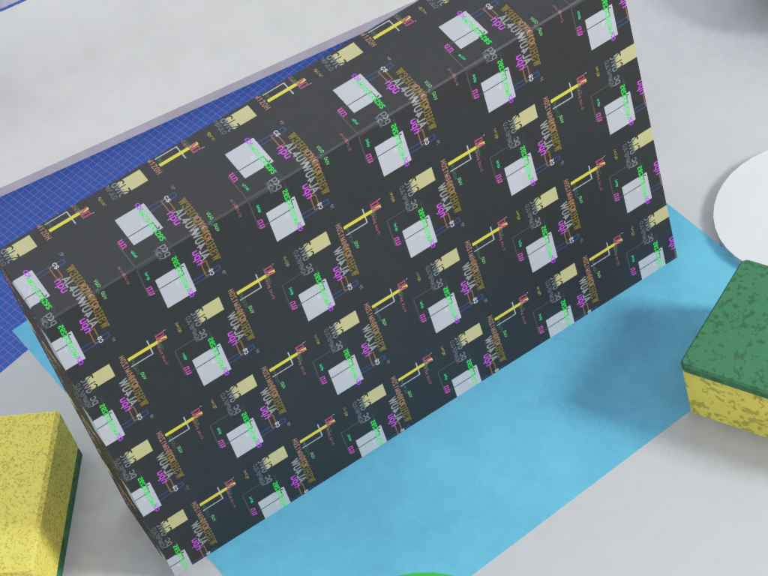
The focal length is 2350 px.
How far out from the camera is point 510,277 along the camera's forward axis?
3.656 ft

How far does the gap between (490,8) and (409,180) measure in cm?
8.3

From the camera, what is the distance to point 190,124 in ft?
8.797

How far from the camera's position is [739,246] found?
3.820ft

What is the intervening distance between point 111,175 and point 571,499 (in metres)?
1.627

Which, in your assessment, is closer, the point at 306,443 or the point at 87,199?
the point at 87,199

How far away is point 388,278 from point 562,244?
0.098 metres

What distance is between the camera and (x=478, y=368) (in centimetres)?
114.3

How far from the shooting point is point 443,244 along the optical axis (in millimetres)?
1076

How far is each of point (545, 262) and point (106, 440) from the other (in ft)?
0.758

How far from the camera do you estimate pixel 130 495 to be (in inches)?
42.54

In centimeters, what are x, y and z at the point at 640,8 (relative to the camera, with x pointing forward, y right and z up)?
(129.4, 14.1, 15.4)

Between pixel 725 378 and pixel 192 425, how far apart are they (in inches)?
9.57

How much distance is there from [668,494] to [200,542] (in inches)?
8.70

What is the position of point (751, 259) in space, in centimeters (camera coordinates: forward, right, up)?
(115.7, 18.1, 1.4)

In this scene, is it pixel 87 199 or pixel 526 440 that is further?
pixel 526 440

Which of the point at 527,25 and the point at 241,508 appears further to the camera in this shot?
the point at 241,508

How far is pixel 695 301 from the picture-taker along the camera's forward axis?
115.3 centimetres

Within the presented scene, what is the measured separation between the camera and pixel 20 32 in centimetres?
283.2

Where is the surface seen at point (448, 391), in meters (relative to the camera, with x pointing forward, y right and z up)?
(1.142, 0.031, -0.050)

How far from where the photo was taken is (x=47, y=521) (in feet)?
3.674
